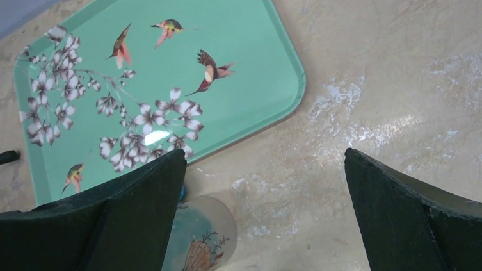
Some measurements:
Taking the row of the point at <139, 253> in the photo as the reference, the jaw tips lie above it.
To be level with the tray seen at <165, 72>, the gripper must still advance 24 centimetres.
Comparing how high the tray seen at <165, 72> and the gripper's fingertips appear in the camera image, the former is higher.
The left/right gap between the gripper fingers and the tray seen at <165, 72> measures 14 centimetres to the left.
